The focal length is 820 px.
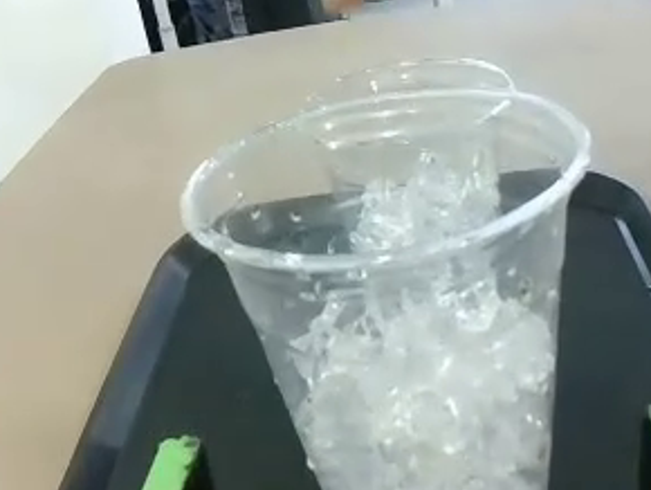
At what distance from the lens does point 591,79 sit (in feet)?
1.81

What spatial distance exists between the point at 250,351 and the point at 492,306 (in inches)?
8.50

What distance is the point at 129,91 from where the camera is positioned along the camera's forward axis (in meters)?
0.77

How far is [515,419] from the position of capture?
0.584ft

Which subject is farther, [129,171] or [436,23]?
[436,23]

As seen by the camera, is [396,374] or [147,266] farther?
[147,266]

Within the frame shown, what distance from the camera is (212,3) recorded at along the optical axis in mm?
3544

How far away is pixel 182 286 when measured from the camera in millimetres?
417

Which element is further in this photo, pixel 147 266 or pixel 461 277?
pixel 147 266

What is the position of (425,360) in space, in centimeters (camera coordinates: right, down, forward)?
(1.9, 2.3, 15.9)

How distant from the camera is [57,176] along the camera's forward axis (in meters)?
0.61

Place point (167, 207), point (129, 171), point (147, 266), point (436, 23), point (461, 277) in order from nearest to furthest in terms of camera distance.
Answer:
point (461, 277) → point (147, 266) → point (167, 207) → point (129, 171) → point (436, 23)

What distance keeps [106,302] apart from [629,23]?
49.3cm

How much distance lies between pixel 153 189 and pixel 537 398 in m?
0.40

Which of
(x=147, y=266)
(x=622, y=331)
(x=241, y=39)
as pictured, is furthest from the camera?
(x=241, y=39)

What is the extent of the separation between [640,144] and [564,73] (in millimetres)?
136

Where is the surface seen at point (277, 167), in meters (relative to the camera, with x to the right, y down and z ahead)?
(-0.012, -0.018, 0.194)

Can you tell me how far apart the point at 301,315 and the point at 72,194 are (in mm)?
448

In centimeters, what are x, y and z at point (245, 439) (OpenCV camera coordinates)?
(-3.1, 7.6, 31.1)

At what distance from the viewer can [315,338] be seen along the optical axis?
159mm

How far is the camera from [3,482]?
0.31m

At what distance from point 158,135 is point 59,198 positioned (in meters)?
0.10

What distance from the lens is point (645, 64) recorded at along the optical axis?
56.6 cm
